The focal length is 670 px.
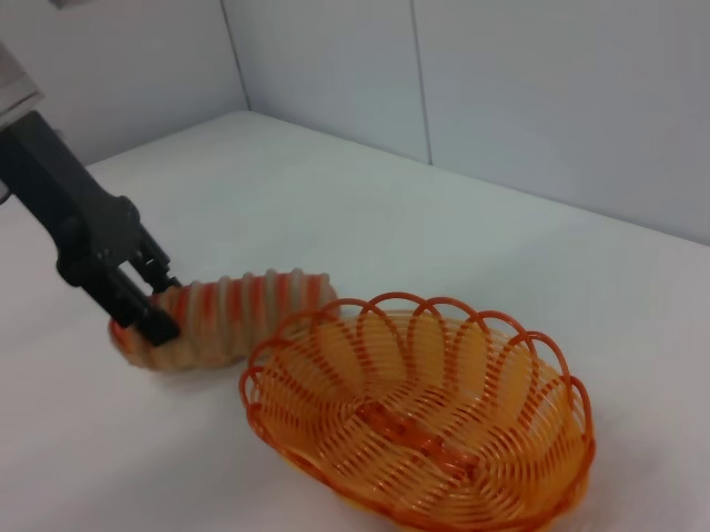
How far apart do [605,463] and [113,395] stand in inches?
12.18

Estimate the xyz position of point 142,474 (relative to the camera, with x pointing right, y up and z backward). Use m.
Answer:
(-0.124, -0.118, -0.384)

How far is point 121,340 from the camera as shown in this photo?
42.5 centimetres

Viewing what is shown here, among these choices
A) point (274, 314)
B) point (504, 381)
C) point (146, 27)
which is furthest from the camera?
point (146, 27)

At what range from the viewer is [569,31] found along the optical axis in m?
0.486

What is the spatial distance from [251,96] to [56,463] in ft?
2.182

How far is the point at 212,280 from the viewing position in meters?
0.562

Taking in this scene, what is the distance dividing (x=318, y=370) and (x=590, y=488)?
158mm

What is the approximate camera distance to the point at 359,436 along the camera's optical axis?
35.8 cm

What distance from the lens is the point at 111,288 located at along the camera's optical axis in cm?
37.9

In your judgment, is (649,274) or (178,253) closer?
(649,274)

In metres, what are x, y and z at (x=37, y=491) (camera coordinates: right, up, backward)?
(-0.186, -0.129, -0.388)

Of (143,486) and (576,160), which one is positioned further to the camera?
(576,160)

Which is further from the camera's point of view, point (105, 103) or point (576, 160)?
point (105, 103)

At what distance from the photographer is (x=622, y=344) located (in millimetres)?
407

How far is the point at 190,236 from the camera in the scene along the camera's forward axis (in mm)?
643

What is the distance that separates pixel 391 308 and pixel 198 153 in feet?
1.531

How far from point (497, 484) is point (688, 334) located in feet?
0.559

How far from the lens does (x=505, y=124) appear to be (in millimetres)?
579

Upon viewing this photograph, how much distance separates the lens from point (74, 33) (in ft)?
2.697

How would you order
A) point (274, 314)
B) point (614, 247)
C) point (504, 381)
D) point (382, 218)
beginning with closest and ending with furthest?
point (504, 381)
point (274, 314)
point (614, 247)
point (382, 218)

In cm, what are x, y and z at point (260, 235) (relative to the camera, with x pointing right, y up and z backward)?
(-9.4, 2.9, -61.9)

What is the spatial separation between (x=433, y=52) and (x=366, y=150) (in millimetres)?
172
